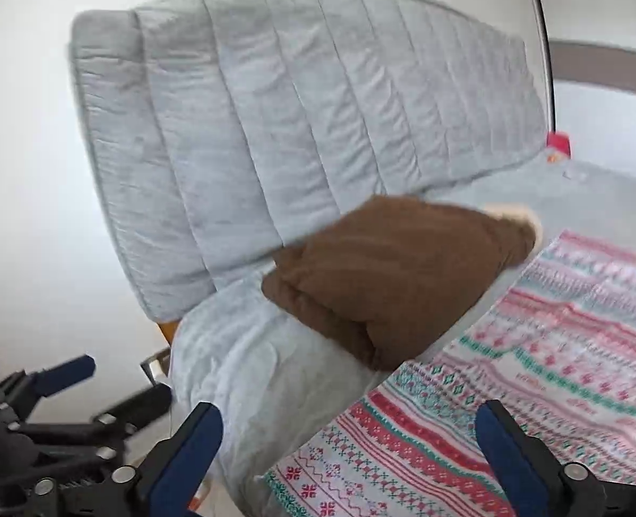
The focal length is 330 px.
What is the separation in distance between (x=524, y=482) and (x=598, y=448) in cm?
29.1

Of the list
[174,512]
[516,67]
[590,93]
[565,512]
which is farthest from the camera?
[590,93]

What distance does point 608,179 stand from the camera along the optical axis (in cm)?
85.9

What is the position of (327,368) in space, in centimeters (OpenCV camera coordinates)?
(1.1, 13.2, 38.3)

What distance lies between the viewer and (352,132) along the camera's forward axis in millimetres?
667

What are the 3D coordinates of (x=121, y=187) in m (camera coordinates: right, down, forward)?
(-0.308, -0.122, 0.445)

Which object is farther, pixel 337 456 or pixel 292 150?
pixel 292 150

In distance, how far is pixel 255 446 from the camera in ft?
1.02

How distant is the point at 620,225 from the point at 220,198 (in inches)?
36.60

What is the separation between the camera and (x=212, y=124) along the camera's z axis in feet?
1.71

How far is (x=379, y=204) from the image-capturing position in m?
0.59

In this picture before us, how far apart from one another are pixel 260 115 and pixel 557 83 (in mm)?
2012

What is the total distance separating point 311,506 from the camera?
24.0 cm

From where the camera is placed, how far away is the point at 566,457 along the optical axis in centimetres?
20.8

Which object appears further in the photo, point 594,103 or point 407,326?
point 594,103

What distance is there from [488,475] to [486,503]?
0.03m

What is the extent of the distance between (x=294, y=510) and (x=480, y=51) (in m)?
1.33

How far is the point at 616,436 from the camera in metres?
0.20

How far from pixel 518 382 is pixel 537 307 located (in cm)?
15.4

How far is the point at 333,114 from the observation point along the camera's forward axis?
640 mm

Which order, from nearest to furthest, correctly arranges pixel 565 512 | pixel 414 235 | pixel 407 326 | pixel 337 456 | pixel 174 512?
1. pixel 565 512
2. pixel 174 512
3. pixel 337 456
4. pixel 407 326
5. pixel 414 235

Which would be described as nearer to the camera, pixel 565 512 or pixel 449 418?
pixel 565 512

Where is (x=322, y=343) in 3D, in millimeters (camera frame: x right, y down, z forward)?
(5, 110, 419)
